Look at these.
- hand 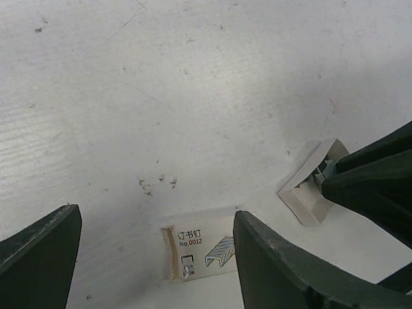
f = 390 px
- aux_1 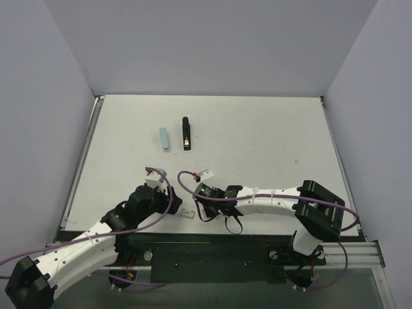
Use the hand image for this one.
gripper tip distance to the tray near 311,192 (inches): 5
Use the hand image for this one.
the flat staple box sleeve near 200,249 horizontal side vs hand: right
